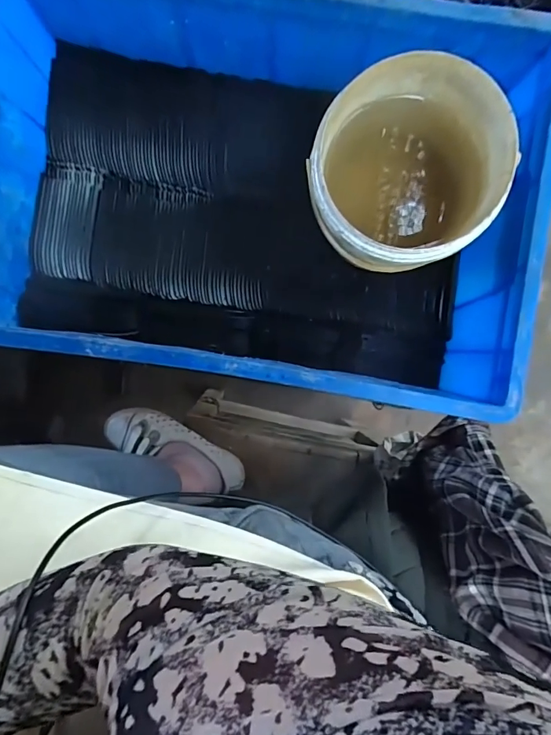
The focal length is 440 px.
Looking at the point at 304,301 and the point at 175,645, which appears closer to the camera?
the point at 175,645

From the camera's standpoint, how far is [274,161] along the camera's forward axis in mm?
513

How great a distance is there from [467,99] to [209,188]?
0.901 ft

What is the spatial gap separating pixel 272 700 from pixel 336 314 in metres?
0.412

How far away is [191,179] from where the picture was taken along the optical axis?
1.655 ft

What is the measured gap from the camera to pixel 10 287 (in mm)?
464

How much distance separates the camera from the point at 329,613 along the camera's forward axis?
0.165 meters

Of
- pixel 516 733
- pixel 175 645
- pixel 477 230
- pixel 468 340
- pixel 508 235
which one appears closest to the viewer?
pixel 516 733

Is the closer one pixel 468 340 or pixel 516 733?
pixel 516 733

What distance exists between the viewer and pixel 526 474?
46.91 inches

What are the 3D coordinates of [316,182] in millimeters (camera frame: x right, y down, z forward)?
(34, -154, 366)

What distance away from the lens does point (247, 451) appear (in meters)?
0.704

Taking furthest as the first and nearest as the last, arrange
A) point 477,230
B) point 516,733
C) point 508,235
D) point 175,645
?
point 508,235 → point 477,230 → point 175,645 → point 516,733

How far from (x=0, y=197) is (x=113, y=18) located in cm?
20.9

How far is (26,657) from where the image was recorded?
8.27 inches

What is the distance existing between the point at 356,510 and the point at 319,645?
1.116 ft

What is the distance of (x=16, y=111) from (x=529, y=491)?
1364 mm

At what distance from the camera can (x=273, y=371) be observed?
37.7 centimetres

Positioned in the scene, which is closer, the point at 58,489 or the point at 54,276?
the point at 58,489

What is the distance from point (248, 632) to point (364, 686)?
1.87 inches

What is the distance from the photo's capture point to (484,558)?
41.0 cm

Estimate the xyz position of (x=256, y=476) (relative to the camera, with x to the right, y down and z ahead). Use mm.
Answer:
(-29, 170, 685)

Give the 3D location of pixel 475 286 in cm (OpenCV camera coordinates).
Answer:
(21.1, -8.5, 46.3)
